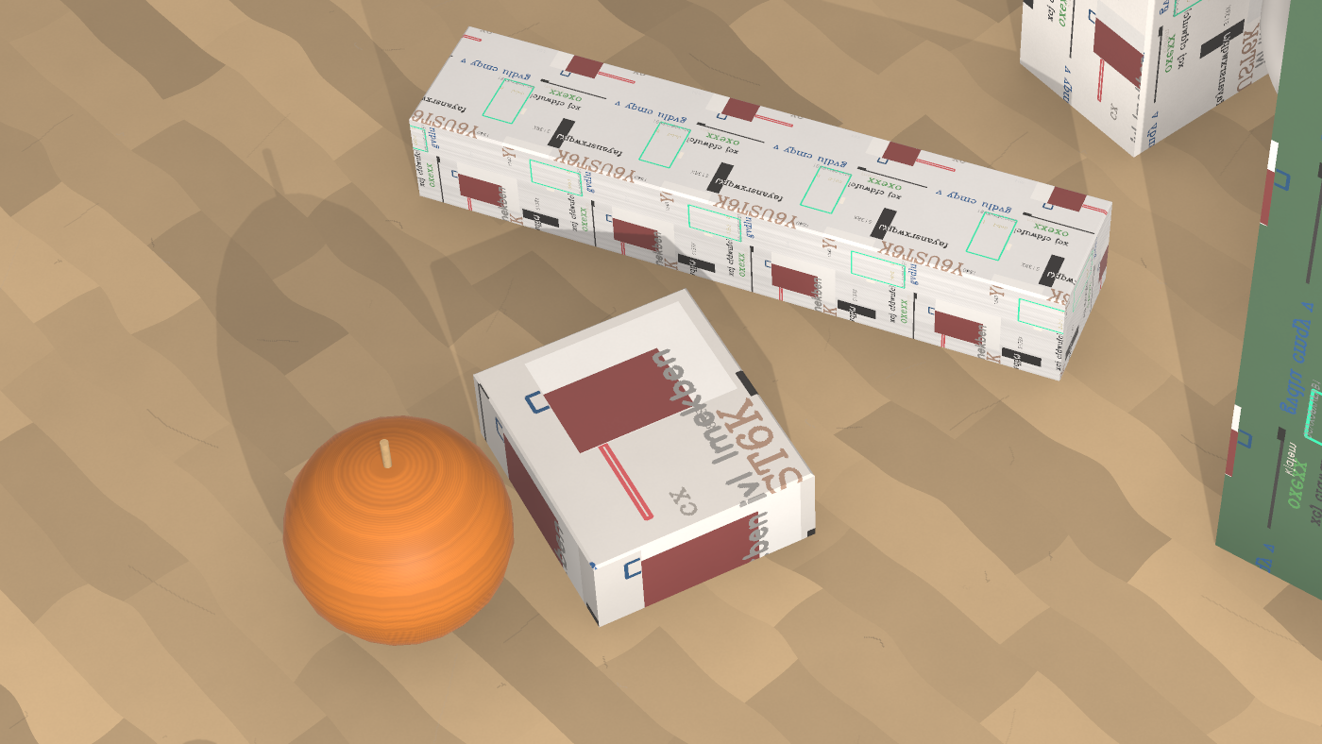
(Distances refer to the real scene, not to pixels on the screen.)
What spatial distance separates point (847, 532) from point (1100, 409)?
0.091 m

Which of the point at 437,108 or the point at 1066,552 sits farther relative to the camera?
the point at 437,108

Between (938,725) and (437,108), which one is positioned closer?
(938,725)

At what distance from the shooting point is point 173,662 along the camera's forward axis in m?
0.999

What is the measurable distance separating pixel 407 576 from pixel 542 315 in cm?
14.7

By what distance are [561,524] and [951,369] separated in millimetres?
143

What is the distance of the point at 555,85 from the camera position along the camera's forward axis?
1.091 metres

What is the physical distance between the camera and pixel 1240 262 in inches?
42.53

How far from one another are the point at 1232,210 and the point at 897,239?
124mm

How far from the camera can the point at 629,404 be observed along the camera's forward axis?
101.5 cm

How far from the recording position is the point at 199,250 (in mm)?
1102

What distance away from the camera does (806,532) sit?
1015mm

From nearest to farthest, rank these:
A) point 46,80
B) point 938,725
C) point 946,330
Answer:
point 938,725 < point 946,330 < point 46,80

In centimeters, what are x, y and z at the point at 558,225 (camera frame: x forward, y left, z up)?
(109.5, 3.3, 4.7)

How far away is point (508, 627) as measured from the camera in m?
1.002

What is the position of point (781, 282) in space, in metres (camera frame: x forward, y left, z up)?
(1.071, -0.038, 0.028)

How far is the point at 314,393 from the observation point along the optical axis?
106.2 cm

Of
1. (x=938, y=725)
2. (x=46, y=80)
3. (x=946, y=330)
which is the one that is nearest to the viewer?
(x=938, y=725)

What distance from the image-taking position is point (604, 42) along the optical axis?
1.155m

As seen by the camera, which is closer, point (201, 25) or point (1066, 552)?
point (1066, 552)

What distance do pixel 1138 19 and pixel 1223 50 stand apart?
5.1cm

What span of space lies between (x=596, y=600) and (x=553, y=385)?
7.1 cm

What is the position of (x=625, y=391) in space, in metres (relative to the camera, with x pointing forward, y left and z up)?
(1.019, 0.011, -0.006)
